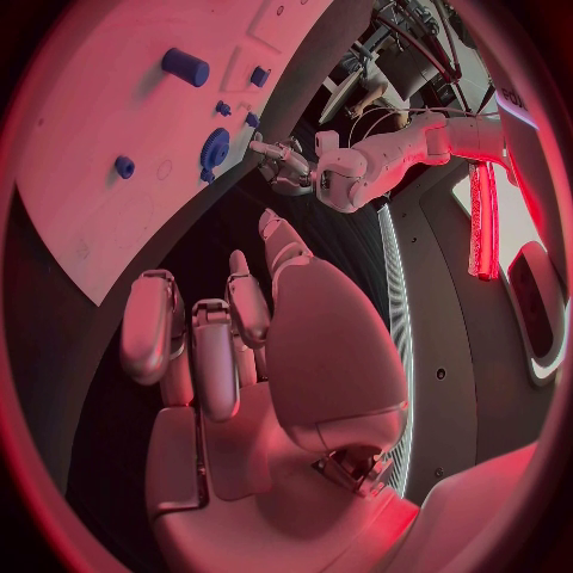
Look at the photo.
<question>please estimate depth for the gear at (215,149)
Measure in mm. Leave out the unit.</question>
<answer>198</answer>
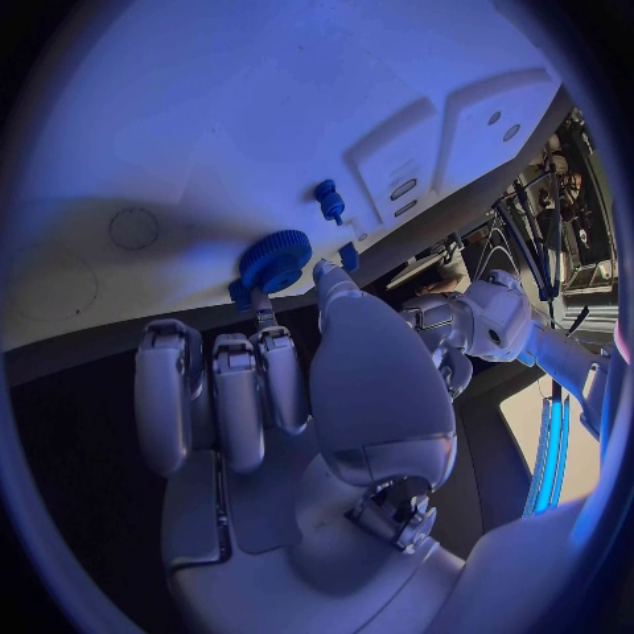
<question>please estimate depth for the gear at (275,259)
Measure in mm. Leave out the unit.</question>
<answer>123</answer>
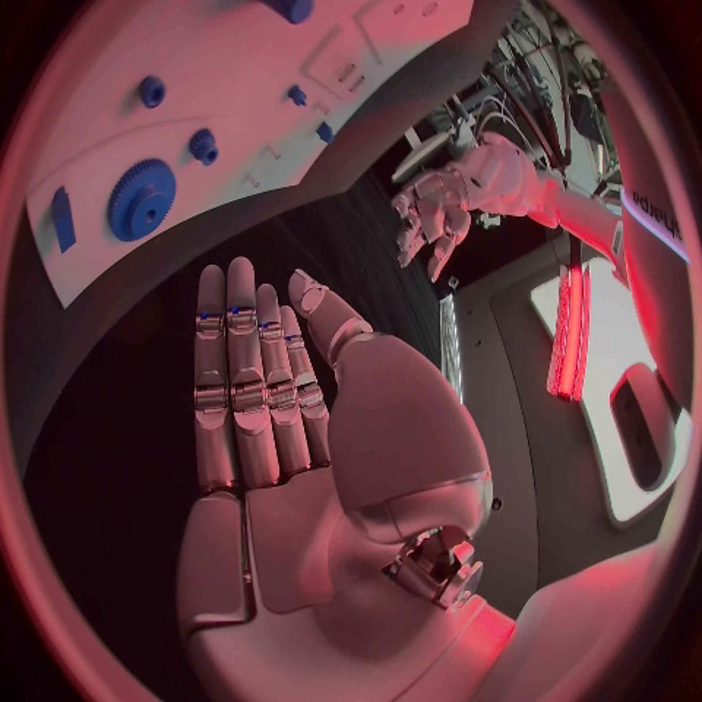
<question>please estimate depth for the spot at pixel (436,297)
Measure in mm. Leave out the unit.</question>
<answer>2867</answer>
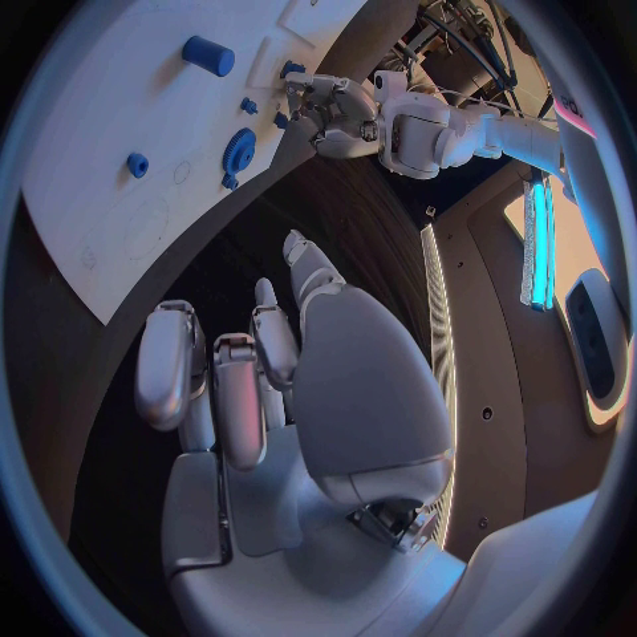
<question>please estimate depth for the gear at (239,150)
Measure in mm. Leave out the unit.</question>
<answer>188</answer>
